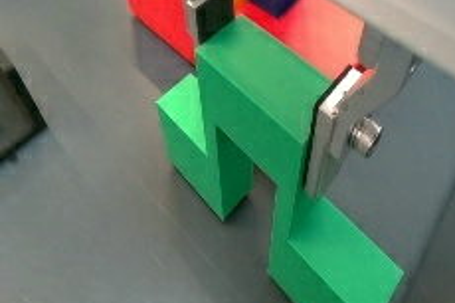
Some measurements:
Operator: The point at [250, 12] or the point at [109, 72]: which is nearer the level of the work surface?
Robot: The point at [109, 72].
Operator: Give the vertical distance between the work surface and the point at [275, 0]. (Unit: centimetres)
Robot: 6.4 centimetres.
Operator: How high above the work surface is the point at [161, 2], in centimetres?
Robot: 3.5 centimetres.
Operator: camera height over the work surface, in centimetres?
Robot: 19.2 centimetres.
